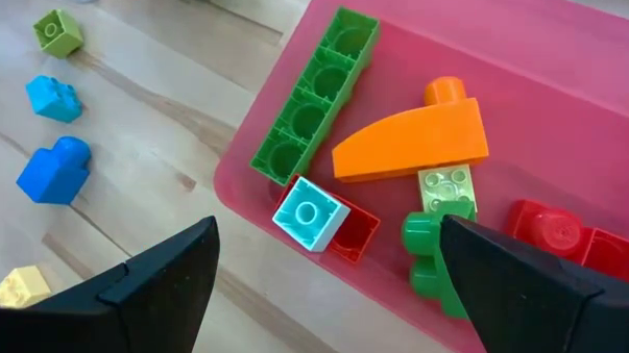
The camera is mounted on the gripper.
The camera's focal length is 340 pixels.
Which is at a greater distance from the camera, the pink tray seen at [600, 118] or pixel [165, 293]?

Probably the pink tray seen at [600, 118].

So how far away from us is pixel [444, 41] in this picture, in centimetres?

Close to 25.4 centimetres.

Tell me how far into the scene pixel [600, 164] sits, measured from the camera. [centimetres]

It's 22.2 centimetres away.

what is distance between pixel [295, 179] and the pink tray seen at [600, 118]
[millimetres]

I get 205 millimetres.

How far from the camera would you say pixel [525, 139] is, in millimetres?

Pixel [525, 139] sits about 233 millimetres away.

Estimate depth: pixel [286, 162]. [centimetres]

Roughly 23.8 centimetres from the viewpoint.

